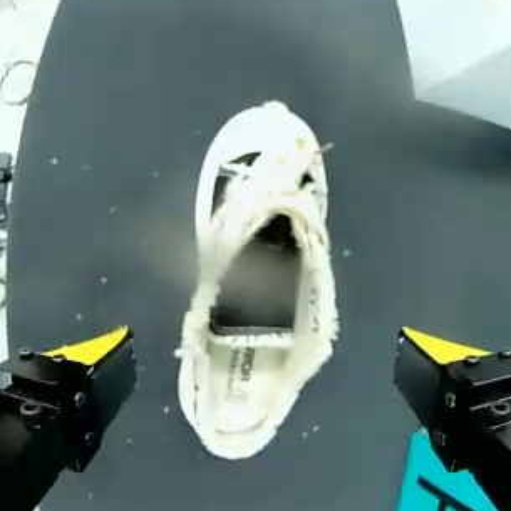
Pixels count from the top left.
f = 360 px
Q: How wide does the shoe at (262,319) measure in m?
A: 0.08
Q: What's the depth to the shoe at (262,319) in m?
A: 0.21
